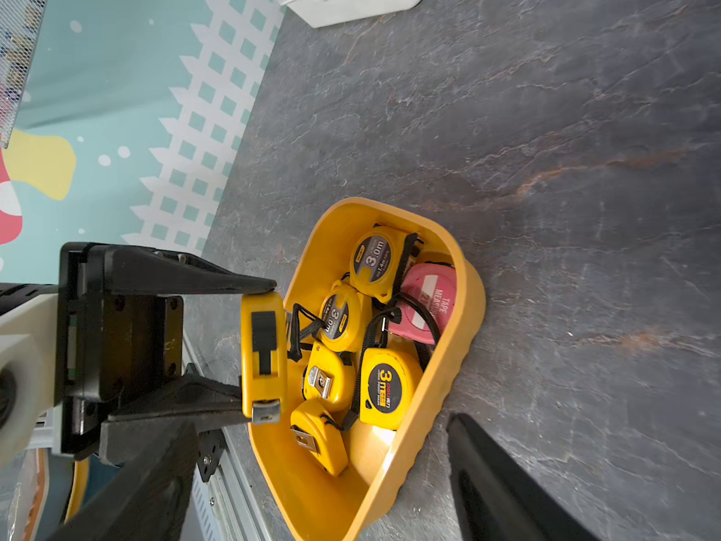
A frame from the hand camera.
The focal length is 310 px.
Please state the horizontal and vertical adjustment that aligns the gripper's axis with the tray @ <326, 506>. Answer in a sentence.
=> It needs 0.5cm to the right and 19.3cm down.
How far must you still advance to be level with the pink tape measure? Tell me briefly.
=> Around 15.2cm forward.
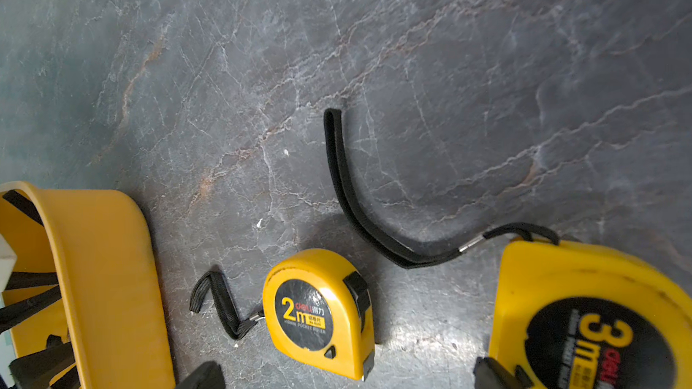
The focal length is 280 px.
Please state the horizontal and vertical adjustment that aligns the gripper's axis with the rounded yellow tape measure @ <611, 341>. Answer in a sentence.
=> It needs 7.9cm to the right and 2.0cm up.
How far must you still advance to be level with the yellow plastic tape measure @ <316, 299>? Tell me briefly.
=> Around 4.3cm forward.
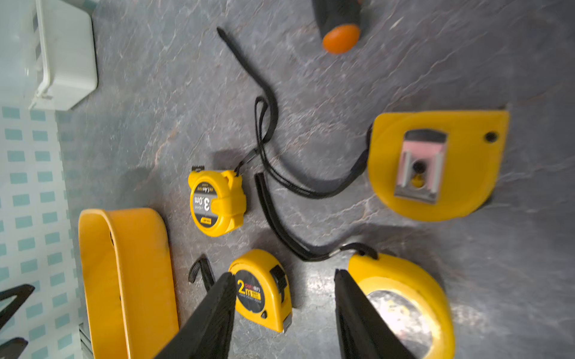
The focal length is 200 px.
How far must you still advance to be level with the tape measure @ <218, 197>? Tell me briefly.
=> Around 8.7cm forward.
